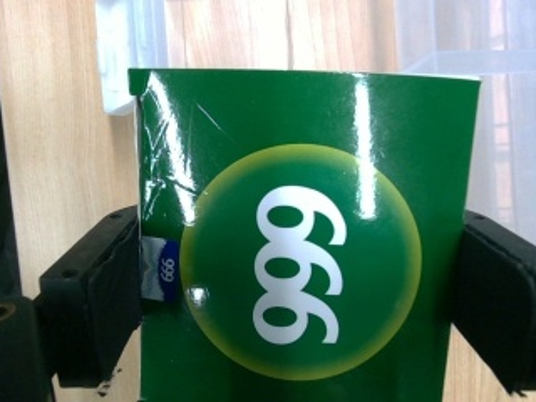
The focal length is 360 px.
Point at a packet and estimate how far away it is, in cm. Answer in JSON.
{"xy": [304, 164], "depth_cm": 8.0}
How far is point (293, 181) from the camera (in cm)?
8.0
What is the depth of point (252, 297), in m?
0.08
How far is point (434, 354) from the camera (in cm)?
8.7
